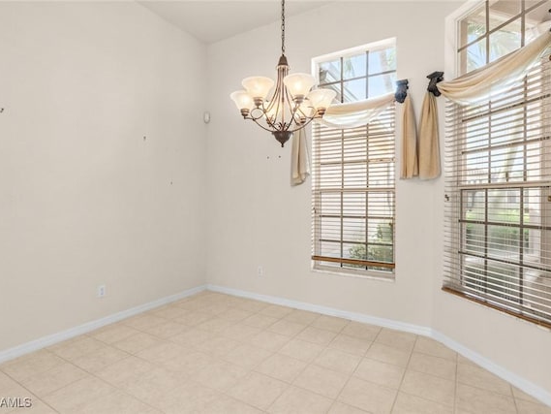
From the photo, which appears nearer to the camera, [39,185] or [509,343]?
[509,343]

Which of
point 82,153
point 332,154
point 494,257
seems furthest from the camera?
point 332,154

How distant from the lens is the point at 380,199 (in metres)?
3.19

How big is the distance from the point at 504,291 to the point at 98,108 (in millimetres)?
3860

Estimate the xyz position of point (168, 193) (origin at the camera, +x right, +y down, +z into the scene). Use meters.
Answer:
(-1.31, -0.17, 3.81)

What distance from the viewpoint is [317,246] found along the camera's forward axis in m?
3.56

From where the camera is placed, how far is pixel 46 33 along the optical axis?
2.65m

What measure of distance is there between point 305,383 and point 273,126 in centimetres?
185

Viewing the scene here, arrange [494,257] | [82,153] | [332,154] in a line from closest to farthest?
[494,257]
[82,153]
[332,154]

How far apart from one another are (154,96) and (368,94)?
2.42m

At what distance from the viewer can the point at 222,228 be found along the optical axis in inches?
166

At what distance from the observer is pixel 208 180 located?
14.1 feet

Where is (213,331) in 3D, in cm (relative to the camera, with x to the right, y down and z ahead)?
(-60, 120, 301)

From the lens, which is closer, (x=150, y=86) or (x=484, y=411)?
(x=484, y=411)

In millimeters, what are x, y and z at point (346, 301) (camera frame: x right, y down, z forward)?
(758, 1008, 3332)

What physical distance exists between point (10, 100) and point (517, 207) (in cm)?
390

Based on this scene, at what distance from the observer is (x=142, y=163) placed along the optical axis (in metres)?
3.48

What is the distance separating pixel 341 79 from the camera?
3.45 metres

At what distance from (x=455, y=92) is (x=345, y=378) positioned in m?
2.38

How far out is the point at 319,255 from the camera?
3.54 meters

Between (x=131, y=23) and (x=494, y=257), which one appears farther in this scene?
(x=131, y=23)

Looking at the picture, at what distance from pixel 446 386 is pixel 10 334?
3301 millimetres

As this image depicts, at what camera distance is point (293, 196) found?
11.9ft
